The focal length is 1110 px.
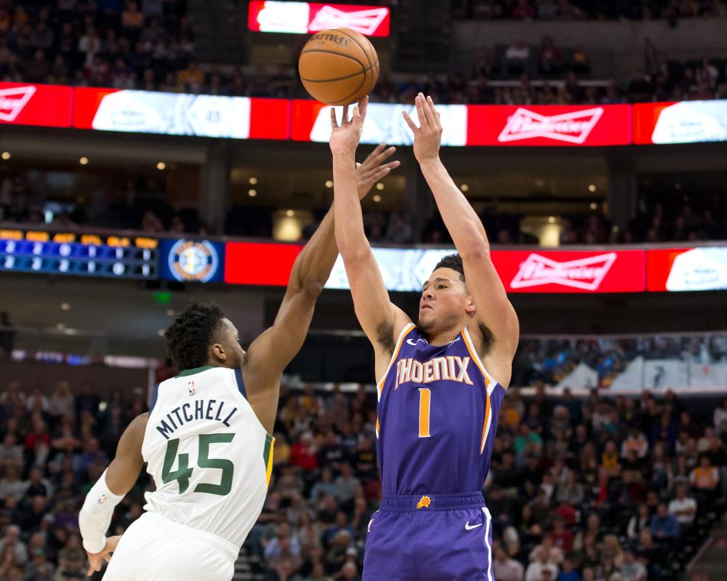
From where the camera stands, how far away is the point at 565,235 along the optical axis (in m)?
27.4

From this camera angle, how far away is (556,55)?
29938 mm

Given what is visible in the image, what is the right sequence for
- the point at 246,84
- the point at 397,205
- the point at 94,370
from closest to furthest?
the point at 94,370
the point at 246,84
the point at 397,205

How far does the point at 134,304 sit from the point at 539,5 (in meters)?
14.1

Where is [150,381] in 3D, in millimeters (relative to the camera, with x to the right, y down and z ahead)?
(-4357, 1856, 22719)

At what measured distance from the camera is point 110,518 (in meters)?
5.23

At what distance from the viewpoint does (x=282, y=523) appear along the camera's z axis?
16391mm

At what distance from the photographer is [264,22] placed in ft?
99.5

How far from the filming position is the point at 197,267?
26062 millimetres

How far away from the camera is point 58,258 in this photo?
83.5 feet

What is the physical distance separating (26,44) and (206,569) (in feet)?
86.8

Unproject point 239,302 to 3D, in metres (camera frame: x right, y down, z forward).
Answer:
(-3.16, 0.30, 28.38)

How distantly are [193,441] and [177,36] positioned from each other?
26.4 meters

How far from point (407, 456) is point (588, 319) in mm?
25555

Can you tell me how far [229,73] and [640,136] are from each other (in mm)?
10683

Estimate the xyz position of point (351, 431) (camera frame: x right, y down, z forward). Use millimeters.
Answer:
(-216, 2535, 20000)

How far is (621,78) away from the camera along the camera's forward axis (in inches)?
1190

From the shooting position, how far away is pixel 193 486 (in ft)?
15.6

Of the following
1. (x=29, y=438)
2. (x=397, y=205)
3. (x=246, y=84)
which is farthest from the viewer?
(x=397, y=205)

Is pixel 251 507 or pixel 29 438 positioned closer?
pixel 251 507

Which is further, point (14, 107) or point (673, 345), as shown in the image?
point (14, 107)

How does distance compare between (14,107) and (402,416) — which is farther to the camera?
(14,107)

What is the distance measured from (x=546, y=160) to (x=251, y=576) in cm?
1617
